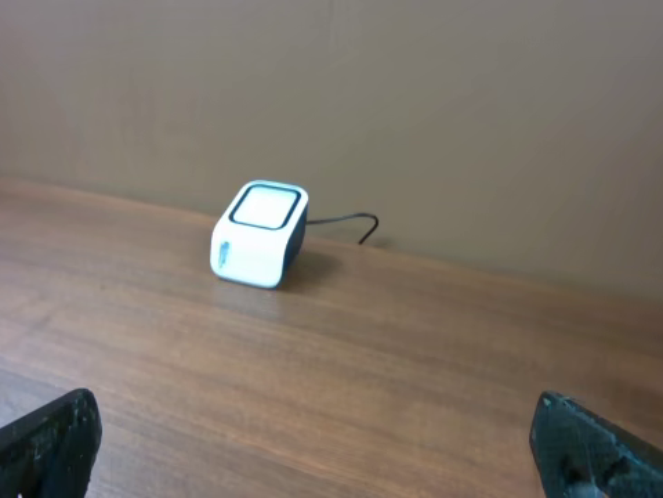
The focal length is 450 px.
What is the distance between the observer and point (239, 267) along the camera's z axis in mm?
512

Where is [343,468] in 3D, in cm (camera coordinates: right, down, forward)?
(0.8, 15.0, 30.7)

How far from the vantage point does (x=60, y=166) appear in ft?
2.485

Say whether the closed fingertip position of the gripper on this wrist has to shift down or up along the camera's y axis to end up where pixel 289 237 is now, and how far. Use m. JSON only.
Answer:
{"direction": "up", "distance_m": 0.048}

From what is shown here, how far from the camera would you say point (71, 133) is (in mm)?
726

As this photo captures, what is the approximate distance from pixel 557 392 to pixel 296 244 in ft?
1.021

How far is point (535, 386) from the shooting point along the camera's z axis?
406 millimetres

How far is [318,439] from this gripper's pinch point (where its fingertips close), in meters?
0.256

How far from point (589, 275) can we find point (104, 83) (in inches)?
29.65

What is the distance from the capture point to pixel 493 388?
0.400 m

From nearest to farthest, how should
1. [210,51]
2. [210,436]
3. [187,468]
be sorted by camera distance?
[187,468] → [210,436] → [210,51]

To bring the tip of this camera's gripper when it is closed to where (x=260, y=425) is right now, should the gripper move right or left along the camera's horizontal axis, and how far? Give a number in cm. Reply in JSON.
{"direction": "left", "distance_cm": 5.0}

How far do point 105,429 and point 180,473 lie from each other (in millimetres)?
69

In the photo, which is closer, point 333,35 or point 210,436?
point 210,436

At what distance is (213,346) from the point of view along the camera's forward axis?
16.21 inches

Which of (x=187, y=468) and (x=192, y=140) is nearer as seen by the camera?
(x=187, y=468)

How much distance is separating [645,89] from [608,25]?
8.2 centimetres

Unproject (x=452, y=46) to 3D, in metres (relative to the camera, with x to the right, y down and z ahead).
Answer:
(0.144, -0.242, 0.537)

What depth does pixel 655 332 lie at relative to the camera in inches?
20.15

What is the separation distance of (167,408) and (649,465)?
335 mm

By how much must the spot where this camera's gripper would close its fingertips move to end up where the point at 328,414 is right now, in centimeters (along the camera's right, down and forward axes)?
(0.1, 9.4, 25.5)

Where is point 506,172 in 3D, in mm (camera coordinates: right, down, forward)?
(221, -97, 575)

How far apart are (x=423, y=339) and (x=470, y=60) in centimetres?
33.5

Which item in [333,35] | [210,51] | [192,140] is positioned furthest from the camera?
[192,140]

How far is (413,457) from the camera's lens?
12.67 inches

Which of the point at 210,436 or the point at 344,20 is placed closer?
the point at 210,436

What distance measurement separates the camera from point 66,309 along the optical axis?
440 millimetres
